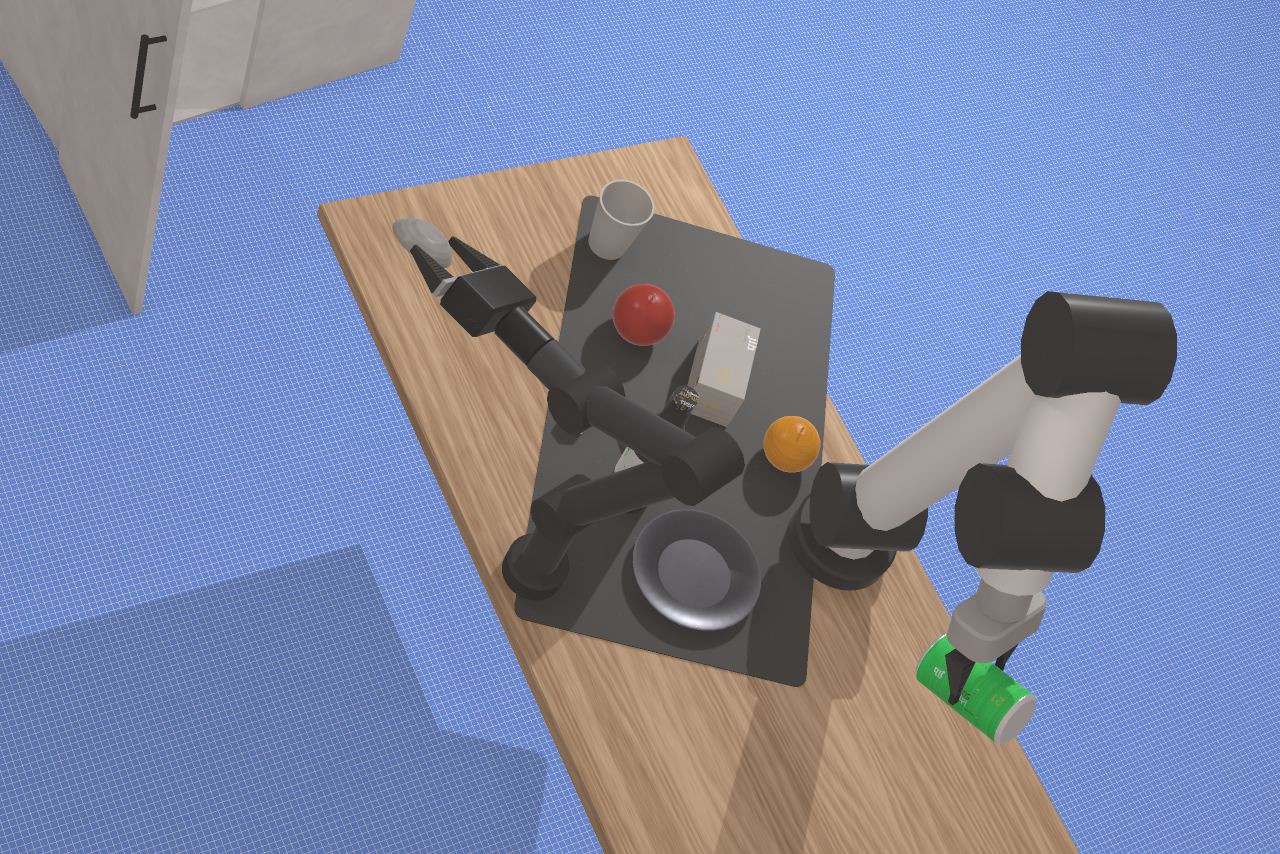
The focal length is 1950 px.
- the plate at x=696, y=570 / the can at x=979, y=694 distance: 0.4 metres
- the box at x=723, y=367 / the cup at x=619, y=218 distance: 0.3 metres
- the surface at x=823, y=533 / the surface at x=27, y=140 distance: 1.6 metres
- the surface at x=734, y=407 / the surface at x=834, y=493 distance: 0.2 metres
